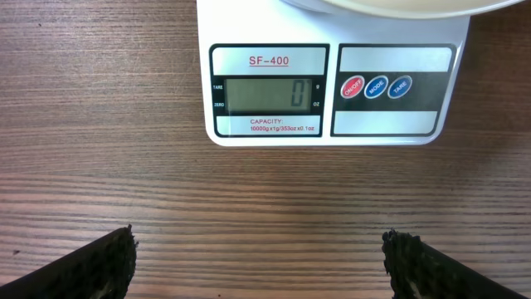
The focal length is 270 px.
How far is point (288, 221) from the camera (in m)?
0.206
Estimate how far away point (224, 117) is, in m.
0.165
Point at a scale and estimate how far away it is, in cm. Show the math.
Position in the image: (321, 79)
Edge pixels: (202, 73), (456, 73)
Size in pixels = 456 - 202 = 254 px
True size ~ 15.1 cm
Distance from the camera = focal length * true size / size in pixels = 270 * 15.1 / 254 = 16.1 cm
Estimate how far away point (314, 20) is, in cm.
14.7
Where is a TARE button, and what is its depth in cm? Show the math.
Position in the image: (401, 86)
Edge pixels: (390, 97), (410, 76)
Size in pixels = sqrt((410 - 390)**2 + (97 - 76)**2) = 29 px
True size ~ 1.6 cm
Distance from the camera = focal length * true size / size in pixels = 270 * 1.6 / 29 = 14.9 cm
